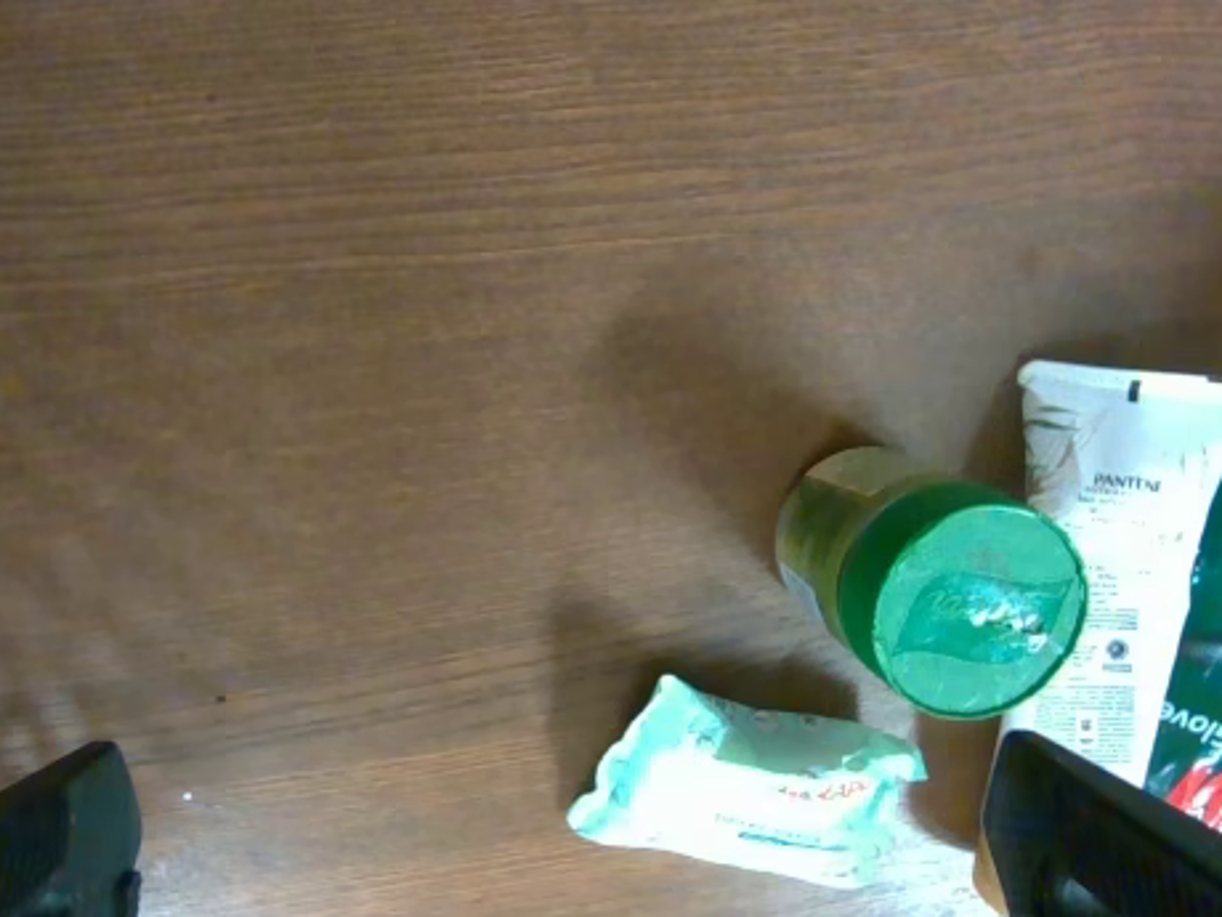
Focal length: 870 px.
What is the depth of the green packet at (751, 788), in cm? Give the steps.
Actual span ≈ 10.7 cm
Endpoints: (609, 752), (887, 823)
Span in the image = √((887 - 609)² + (823 - 752)²) = 287 px
Distance from the camera = focal length × actual span / span in the image = 870 × 10.7 / 287 = 32.4 cm
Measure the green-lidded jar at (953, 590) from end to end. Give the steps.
Actual span ≈ 9.8 cm
Endpoints: (802, 477), (1055, 667)
Span in the image = √((1055 - 802)² + (667 - 477)²) = 316 px
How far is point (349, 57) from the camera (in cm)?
27.2
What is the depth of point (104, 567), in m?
0.299
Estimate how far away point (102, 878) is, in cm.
8.8
